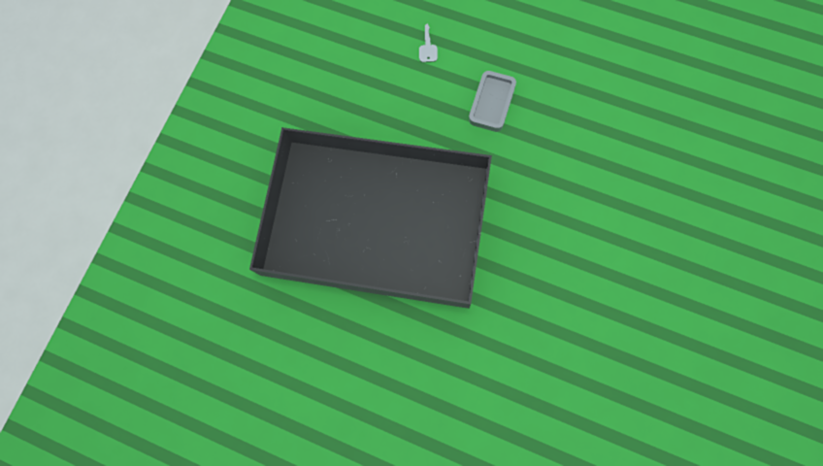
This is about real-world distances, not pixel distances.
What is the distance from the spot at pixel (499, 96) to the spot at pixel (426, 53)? About 0.120 m
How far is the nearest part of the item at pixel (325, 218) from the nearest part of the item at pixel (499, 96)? About 0.052 m
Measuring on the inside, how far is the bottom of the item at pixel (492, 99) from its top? About 0.008 m
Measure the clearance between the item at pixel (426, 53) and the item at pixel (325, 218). About 0.140 m
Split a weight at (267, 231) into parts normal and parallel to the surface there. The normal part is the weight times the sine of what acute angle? About 1°
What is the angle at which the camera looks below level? About 76°
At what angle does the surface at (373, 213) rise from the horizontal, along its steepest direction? About 0°
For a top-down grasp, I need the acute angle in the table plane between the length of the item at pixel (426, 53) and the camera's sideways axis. About 88°
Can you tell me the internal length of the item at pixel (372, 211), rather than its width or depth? About 0.266 m
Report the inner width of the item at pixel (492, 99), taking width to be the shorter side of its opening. About 0.036 m
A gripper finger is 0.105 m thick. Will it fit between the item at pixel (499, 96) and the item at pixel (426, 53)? Nope
